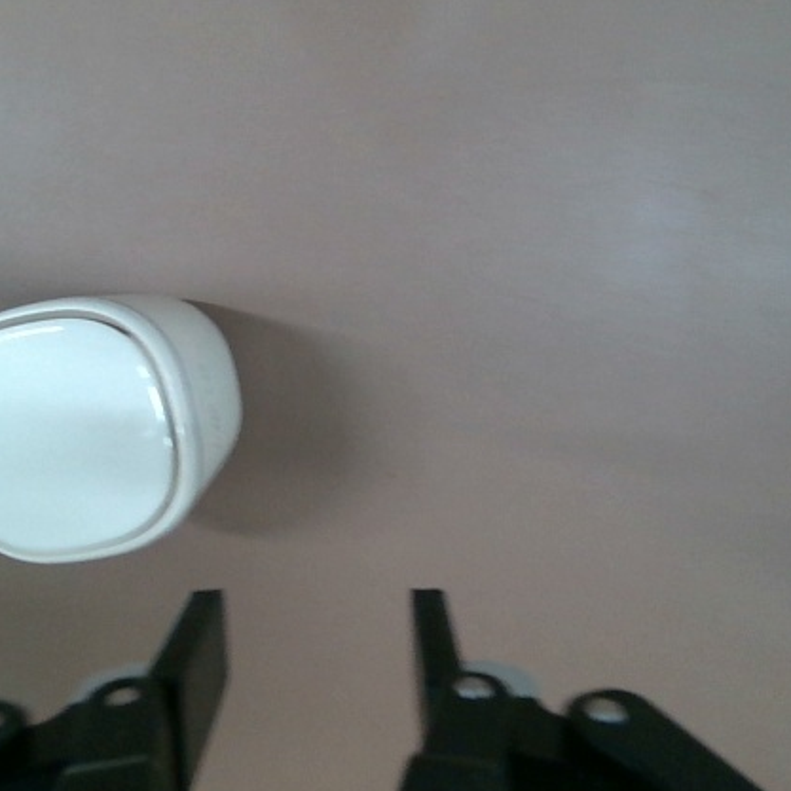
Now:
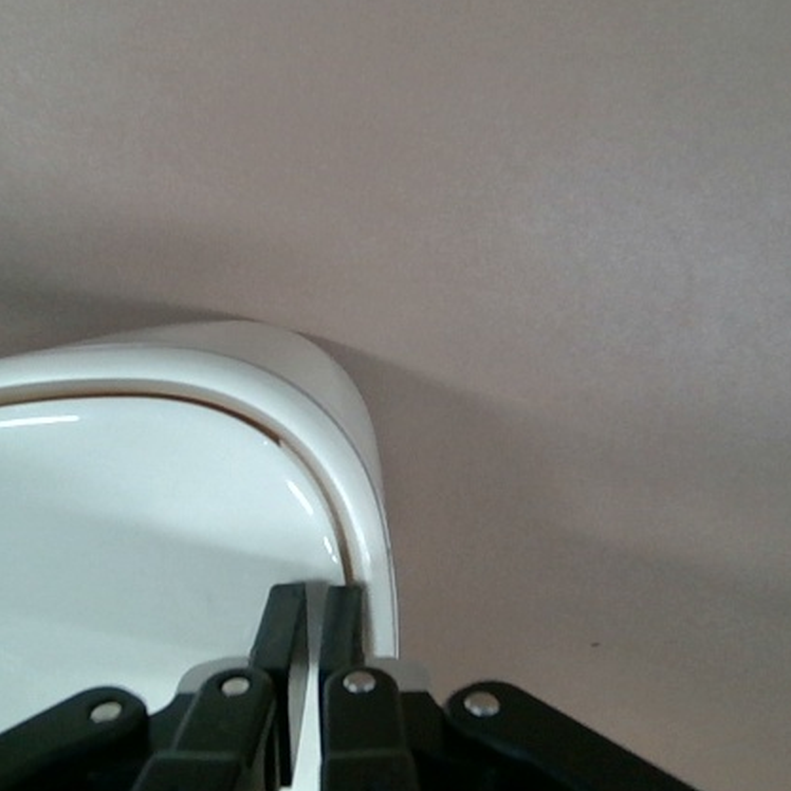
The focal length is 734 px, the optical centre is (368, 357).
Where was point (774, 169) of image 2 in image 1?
[452, 169]
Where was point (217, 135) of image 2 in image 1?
[123, 190]
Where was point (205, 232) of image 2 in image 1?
[124, 247]
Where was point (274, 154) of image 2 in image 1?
[157, 197]
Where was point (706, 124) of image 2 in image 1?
[407, 147]
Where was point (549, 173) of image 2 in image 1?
[318, 188]
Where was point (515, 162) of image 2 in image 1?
[297, 184]
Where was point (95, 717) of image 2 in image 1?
on the gripper
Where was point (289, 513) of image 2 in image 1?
[131, 365]
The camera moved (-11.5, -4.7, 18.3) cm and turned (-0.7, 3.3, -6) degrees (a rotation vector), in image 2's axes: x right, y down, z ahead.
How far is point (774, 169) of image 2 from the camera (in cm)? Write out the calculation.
In image 1: (452, 169)
Lens distortion: small
Corrected for the turn = (452, 169) rotated by (0.7, -3.3, 6) degrees = (429, 168)
Parallax in x = 429 − 774 = -345 px
Pixels from centre = 429 − 368 = 61 px
Depth = (focal length × move right − pixels from centre × move ahead) ÷ parallax = (734 × (-11.5) − 61 × 18.3) ÷ (-345) = (-8441 − 1116.3) ÷ (-345) = -9557.3 ÷ (-345) = 27.7 cm
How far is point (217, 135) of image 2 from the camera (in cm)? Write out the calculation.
In image 1: (123, 190)
Lens distortion: small
Corrected for the turn = (123, 190) rotated by (0.7, -3.3, 6) degrees = (94, 149)
Parallax in x = 94 − 217 = -123 px
Pixels from centre = 94 − 368 = -274 px
Depth = (focal length × move right − pixels from centre × move ahead) ÷ parallax = (734 × (-11.5) − (-274) × 18.3) ÷ (-123) = (-8441 − (-5014.2)) ÷ (-123) = -3426.8 ÷ (-123) = 27.9 cm
